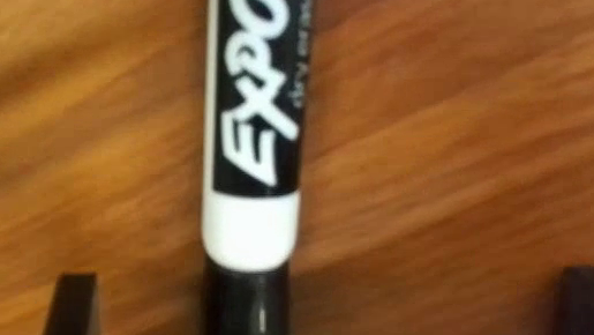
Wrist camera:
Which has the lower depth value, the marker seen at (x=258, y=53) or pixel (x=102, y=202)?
Should be the marker seen at (x=258, y=53).

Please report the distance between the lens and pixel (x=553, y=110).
It's 0.164m away.

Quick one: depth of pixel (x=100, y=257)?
I'd estimate 0.171m.

